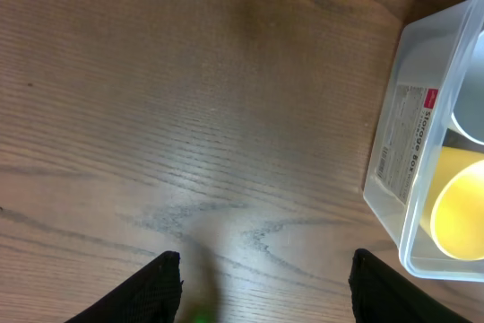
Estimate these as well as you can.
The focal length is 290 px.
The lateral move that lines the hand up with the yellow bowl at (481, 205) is 6.8 inches to the right.
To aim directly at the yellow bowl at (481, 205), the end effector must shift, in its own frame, down.
